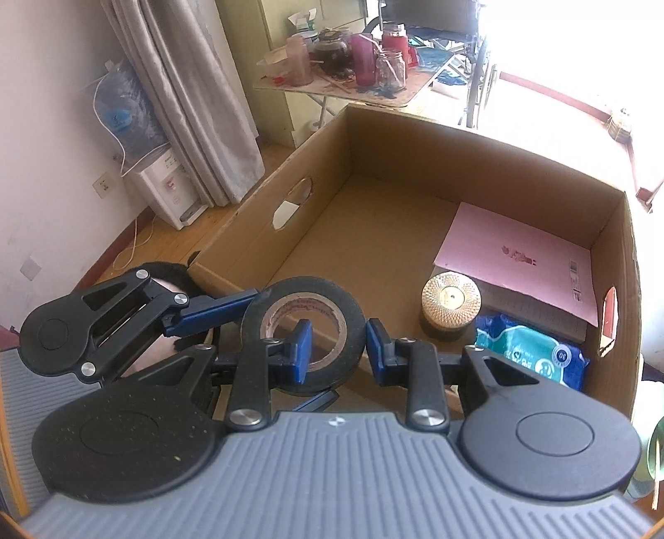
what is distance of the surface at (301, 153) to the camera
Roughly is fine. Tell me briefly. Its depth is about 34 cm.
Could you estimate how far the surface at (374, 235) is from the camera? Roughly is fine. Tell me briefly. I'd say 40 cm.
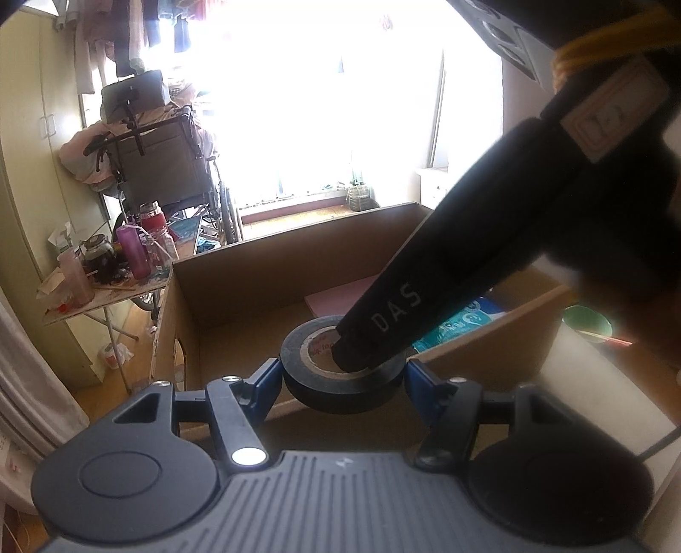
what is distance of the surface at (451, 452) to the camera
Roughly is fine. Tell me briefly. Its depth is about 6 cm.
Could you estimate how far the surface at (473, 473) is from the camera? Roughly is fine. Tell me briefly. I'd say 5 cm.
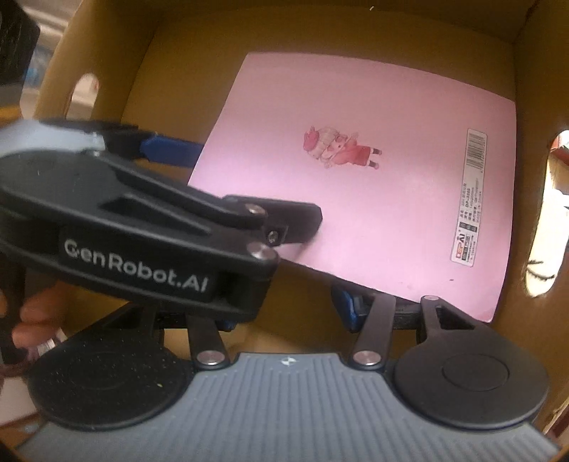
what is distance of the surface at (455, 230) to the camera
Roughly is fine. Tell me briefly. Its depth is about 12 cm.
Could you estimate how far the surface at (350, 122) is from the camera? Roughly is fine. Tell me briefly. I'd say 14 cm.
